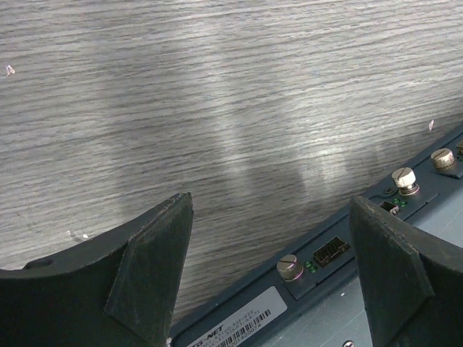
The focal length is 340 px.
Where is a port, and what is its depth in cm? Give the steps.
Position in the image: (332, 250)
Edges: (316, 262), (344, 241)
Apparent size = sqrt((344 - 316)**2 + (262 - 241)**2) = 35 px
Real size ~ 1.6 cm
Depth = focal length * real size / apparent size = 340 * 1.6 / 35 = 15.5 cm
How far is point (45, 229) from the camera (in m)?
0.139
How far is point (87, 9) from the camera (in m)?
0.134
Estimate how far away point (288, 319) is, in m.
0.133
